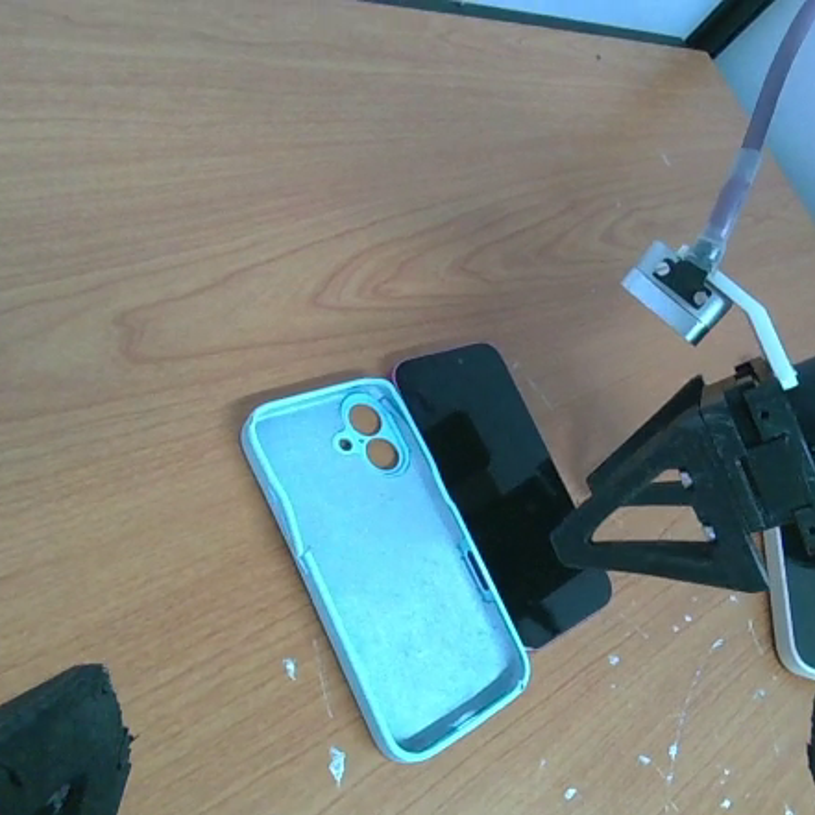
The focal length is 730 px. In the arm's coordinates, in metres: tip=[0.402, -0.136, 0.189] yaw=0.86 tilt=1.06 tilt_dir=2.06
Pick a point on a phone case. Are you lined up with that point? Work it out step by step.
Phone case: at (429, 651)
Going straight down, the gripper lands at: (158, 792)
Gap right in the image ≈ 0.095 m
Gap up in the image ≈ 0.057 m
Image right, in the arm's axes = (cos(yaw), sin(yaw)) = (cos(0.86), sin(0.86)) = (0.652, 0.758)
Image up, in the arm's axes = (-sin(yaw), cos(yaw)) = (-0.758, 0.652)
Move = gap right · image right + gap up · image up = 0.095 · (0.652, 0.758) + 0.057 · (-0.758, 0.652) = (0.019, 0.109) m
Goal = tip + move = (0.402, -0.136) + (0.019, 0.109) = (0.421, -0.027) m
Length of the move = √(0.019² + 0.109²) = 0.111 m
Lined up (within 0.02 m)? 0.111 ≥ 0.02, so no
